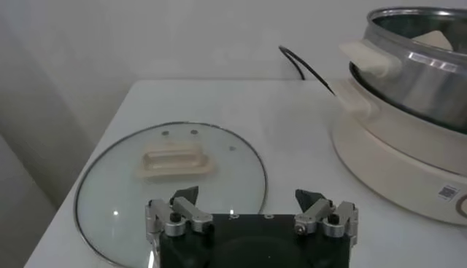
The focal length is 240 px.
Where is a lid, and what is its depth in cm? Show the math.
Pixel: (177, 156)
Endpoints: (79, 230), (250, 146)
Size in pixels = √((250 - 79)² + (230 - 146)²) = 191 px
Actual size ≈ 28.2 cm
Depth = focal length · actual size / size in pixels = 240 · 28.2 / 191 = 35.4 cm
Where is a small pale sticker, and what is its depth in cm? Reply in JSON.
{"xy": [448, 191], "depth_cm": 30.0}
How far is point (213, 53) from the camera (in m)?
0.604
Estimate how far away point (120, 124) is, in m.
0.483
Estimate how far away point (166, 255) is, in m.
0.133
